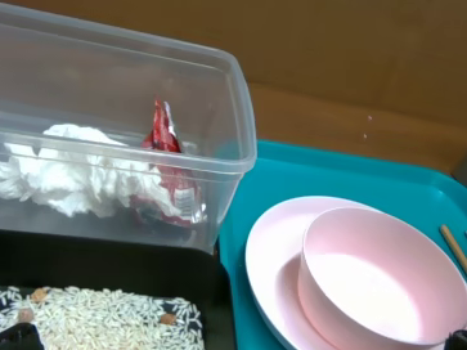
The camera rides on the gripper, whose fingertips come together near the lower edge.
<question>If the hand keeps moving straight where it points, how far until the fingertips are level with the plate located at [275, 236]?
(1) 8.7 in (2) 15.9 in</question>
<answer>1</answer>
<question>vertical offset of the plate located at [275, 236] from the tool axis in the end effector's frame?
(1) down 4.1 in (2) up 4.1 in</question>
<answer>1</answer>
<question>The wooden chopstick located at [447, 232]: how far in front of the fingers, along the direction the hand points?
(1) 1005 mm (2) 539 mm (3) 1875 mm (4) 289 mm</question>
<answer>4</answer>
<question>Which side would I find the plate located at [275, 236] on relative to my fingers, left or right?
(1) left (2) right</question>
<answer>2</answer>
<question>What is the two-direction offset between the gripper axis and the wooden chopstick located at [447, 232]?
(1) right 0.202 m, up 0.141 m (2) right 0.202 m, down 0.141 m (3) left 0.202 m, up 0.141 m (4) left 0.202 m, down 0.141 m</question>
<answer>2</answer>
